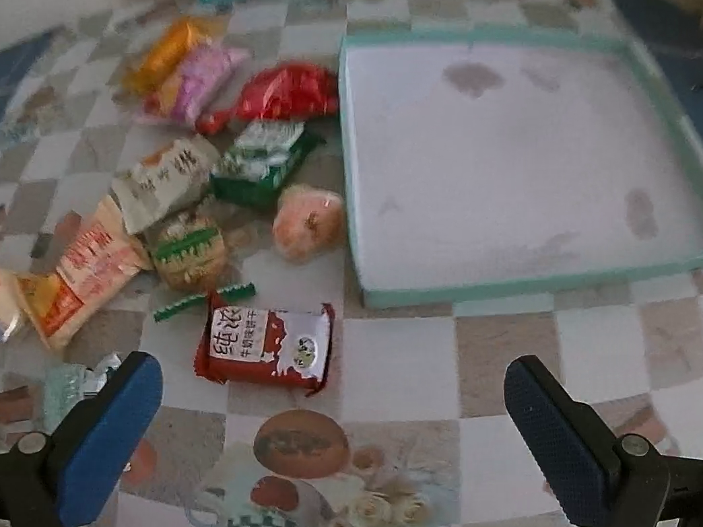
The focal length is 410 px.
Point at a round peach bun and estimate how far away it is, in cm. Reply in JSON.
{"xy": [308, 223], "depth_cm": 24.6}
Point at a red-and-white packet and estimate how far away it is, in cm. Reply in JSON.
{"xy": [269, 344], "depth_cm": 21.4}
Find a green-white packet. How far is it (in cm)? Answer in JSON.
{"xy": [264, 163], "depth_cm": 26.1}
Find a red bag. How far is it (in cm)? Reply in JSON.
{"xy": [285, 90], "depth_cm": 30.4}
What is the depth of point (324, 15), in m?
0.400
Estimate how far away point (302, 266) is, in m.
0.262
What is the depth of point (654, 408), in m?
0.185
